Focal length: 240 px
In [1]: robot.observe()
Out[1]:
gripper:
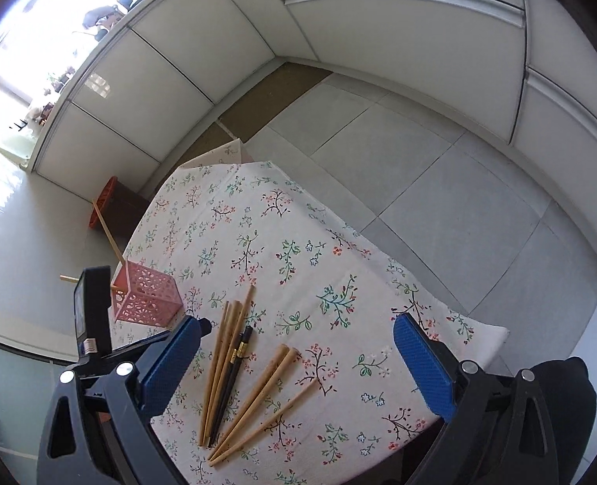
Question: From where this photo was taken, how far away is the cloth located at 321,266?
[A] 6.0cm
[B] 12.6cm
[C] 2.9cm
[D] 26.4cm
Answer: D

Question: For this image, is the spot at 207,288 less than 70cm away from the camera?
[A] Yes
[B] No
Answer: A

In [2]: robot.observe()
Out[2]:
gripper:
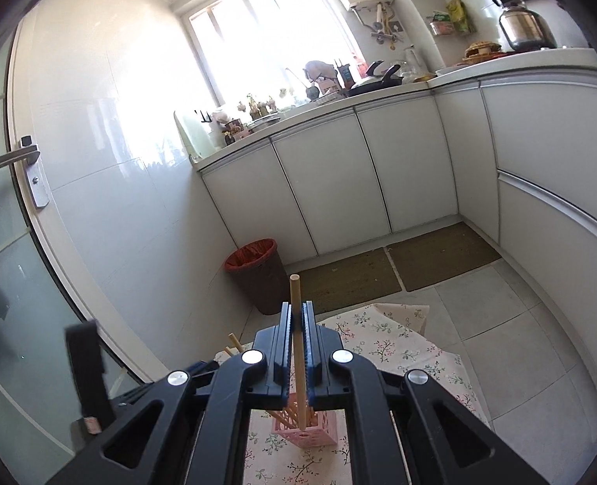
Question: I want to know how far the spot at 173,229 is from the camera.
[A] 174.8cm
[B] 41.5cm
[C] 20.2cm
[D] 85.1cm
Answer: D

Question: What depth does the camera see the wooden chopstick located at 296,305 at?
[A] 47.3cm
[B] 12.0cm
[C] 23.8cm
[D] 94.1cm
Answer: B

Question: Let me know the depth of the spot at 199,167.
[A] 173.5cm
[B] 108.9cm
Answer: B

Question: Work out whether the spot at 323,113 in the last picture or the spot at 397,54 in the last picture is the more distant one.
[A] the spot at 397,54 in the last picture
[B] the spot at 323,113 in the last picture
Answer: A

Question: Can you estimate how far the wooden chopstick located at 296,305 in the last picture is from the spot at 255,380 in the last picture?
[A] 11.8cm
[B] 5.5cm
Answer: B

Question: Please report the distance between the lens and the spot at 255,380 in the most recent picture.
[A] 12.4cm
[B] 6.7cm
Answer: B

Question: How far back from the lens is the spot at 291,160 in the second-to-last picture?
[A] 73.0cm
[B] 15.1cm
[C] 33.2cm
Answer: A

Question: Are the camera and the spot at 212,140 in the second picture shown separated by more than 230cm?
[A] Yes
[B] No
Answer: B

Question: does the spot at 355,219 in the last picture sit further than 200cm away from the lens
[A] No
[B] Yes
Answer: A

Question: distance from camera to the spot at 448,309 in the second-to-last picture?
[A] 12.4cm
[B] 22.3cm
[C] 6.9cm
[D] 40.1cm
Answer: B

